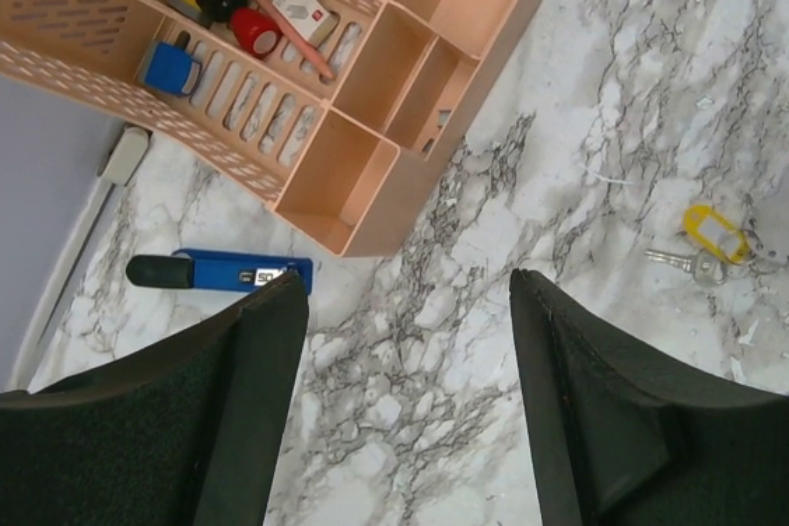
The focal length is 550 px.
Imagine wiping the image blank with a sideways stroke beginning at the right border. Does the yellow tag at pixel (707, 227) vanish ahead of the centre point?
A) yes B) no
A
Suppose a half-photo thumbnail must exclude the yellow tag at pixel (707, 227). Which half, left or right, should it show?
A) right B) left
B
